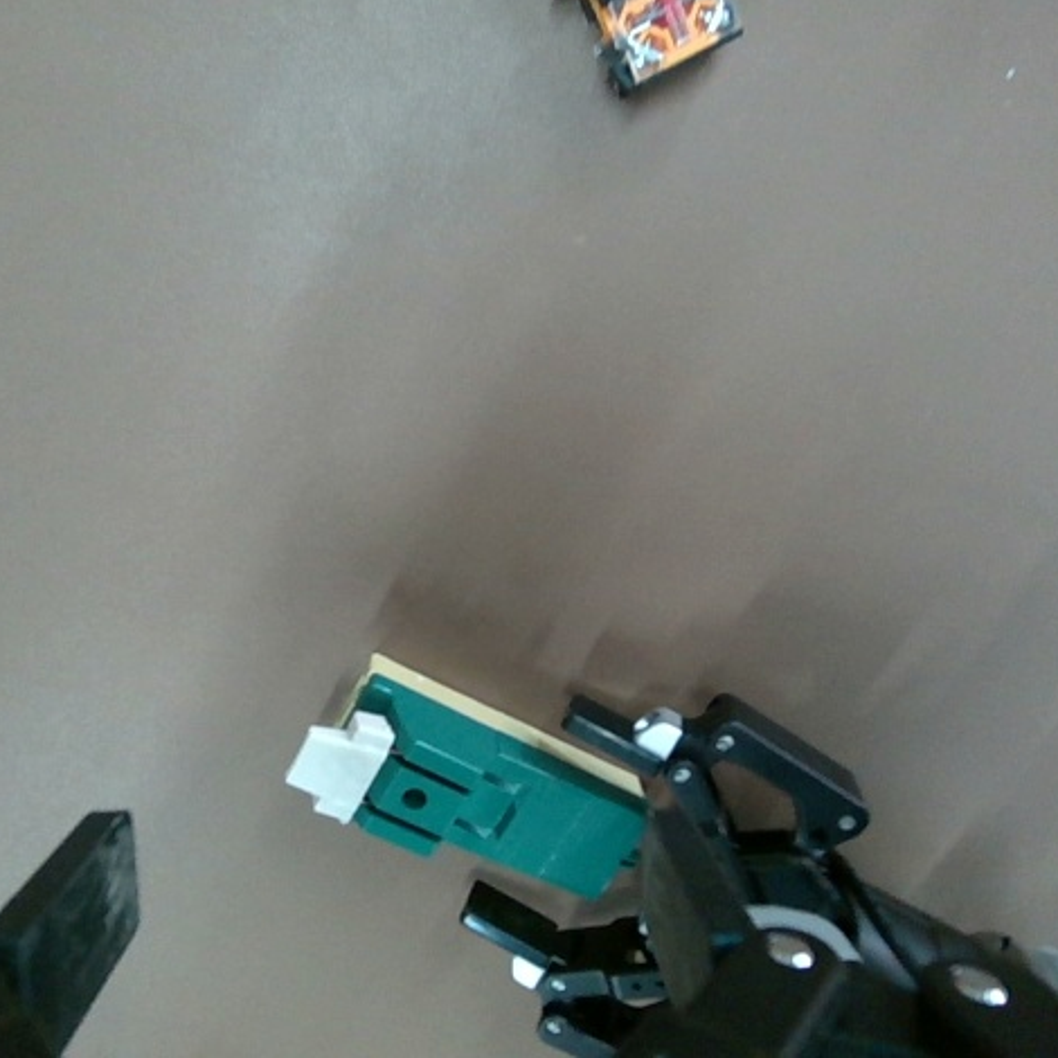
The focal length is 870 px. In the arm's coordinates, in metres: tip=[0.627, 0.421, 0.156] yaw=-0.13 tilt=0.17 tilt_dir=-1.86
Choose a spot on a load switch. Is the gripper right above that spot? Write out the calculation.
Load switch: at (489, 793)
Where the gripper would land: (425, 559)
Gap right in the image ≈ 0.024 m
Gap up in the image ≈ -0.080 m
Image right, in the arm's axes = (cos(yaw), sin(yaw)) = (cos(-0.13), sin(-0.13)) = (0.992, -0.130)
Image up, in the arm's axes = (-sin(yaw), cos(yaw)) = (0.130, 0.992)
Move = gap right × image right + gap up × image up = 0.024 × (0.992, -0.130) + (-0.080) × (0.130, 0.992) = (0.013, -0.082) m
Target = tip + move = (0.627, 0.421) + (0.013, -0.082) = (0.640, 0.339) m
Distance to move = √(0.013² + (-0.082)²) = 0.083 m
Lined up (within 0.02 m)? 0.083 ≥ 0.02, so no
